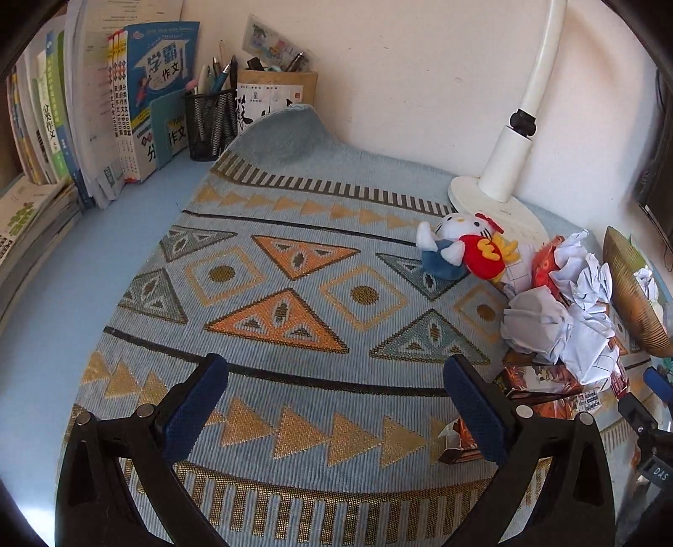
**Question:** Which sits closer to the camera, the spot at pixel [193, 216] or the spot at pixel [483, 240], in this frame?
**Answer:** spot at pixel [483, 240]

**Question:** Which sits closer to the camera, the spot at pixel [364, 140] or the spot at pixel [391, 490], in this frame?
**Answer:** spot at pixel [391, 490]

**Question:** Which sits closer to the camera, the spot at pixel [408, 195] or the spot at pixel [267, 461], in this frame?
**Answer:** spot at pixel [267, 461]

